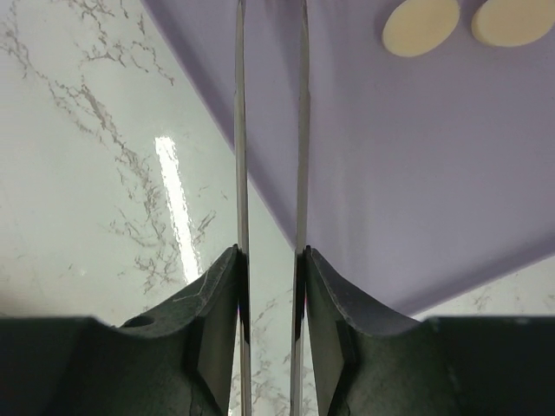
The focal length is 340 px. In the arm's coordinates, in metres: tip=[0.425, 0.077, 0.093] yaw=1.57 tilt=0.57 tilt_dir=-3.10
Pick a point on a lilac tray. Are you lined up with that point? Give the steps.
Lilac tray: at (432, 203)
Going straight down, the gripper lands at: (276, 206)
Gap right in the picture ≈ 0.101 m
Gap up in the picture ≈ 0.002 m
Picture right, in the arm's axes = (cos(yaw), sin(yaw)) = (cos(1.57), sin(1.57)) = (0.001, 1.000)
Picture up, in the arm's axes = (-sin(yaw), cos(yaw)) = (-1.000, 0.001)
Move = gap right × picture right + gap up × picture up = 0.101 × (0.001, 1.000) + 0.002 × (-1.000, 0.001) = (-0.002, 0.101) m
Target = tip + move = (0.425, 0.077) + (-0.002, 0.101) = (0.423, 0.178) m
Distance to move = √((-0.002)² + 0.101²) = 0.101 m
Lined up (within 0.02 m)? 0.101 ≥ 0.02, so no
